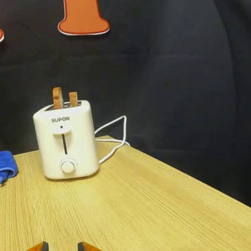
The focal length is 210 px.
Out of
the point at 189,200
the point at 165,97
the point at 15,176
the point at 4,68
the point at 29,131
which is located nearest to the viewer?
the point at 189,200

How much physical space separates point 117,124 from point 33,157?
0.350m

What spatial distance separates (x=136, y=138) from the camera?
871mm

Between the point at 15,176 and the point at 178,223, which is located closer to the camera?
the point at 178,223

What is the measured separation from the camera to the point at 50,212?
1.057 ft

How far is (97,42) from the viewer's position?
0.695 m

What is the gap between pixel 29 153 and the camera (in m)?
0.672

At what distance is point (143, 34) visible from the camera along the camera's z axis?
76.1cm

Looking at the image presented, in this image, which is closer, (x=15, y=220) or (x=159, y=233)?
(x=159, y=233)

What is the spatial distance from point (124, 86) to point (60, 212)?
0.590 metres

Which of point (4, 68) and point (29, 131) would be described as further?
point (29, 131)

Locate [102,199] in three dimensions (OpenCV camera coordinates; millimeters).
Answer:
(-37, 155, 368)

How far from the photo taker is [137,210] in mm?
323

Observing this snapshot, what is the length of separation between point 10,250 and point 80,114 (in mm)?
334

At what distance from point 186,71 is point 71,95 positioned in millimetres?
459

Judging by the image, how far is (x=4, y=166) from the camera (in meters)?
0.492

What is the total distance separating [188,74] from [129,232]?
65.8 cm

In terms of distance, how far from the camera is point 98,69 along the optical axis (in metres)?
0.727

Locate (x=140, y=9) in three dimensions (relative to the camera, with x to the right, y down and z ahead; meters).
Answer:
(0.105, -0.524, 0.726)

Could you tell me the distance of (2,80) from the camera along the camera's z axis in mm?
573

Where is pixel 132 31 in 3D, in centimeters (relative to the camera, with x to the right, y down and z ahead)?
(5.4, -40.9, 73.9)

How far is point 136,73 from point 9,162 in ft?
1.918

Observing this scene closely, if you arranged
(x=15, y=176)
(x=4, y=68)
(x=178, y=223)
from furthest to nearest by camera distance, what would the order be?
(x=4, y=68) > (x=15, y=176) > (x=178, y=223)
